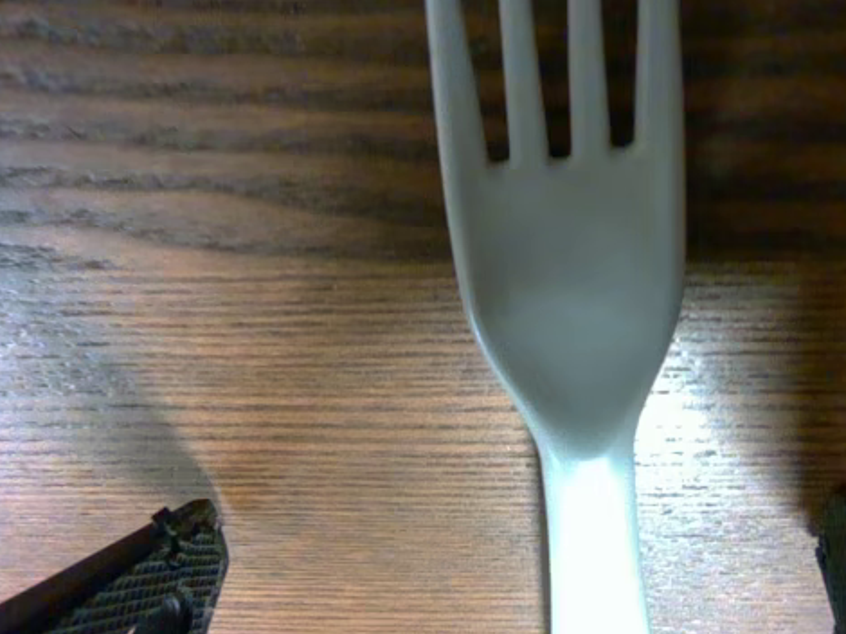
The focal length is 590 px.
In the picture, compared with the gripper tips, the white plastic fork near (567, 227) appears higher.
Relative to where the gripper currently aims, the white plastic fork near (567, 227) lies 0.007 m to the right and 0.054 m up.
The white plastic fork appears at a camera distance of 0.063 m.
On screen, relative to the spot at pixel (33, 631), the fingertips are higher.
